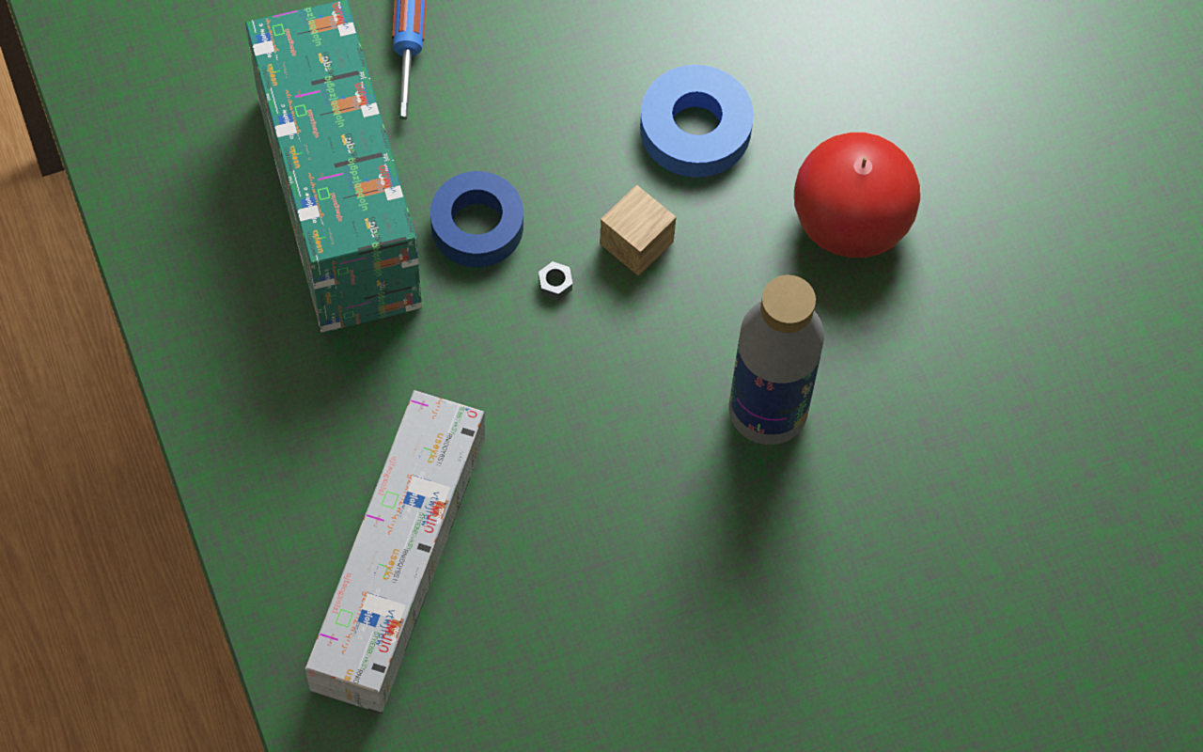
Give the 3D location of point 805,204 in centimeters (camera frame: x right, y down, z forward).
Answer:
(12.4, -10.4, 171.7)

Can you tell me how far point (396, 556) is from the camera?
1625 millimetres

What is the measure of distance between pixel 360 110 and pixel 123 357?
0.789 meters

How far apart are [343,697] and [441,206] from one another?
1.048 ft

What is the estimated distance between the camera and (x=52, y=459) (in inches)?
93.51

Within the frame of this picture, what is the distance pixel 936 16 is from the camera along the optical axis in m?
1.835

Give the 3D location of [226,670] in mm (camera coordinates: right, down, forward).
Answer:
(-306, 240, 2300)

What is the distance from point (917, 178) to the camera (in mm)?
1726

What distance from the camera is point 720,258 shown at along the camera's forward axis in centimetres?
175.6

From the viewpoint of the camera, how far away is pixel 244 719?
89.87 inches

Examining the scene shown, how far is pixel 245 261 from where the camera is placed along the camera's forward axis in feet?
5.734

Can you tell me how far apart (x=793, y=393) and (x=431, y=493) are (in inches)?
8.60

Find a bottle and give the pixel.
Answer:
[776,363]

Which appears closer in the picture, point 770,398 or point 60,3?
point 770,398

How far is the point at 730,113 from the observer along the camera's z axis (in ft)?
5.835

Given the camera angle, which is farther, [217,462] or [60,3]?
[60,3]

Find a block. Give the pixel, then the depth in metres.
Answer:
(637, 230), 1.726 metres

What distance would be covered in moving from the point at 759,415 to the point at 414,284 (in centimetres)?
22.4

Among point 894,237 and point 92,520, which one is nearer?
point 894,237
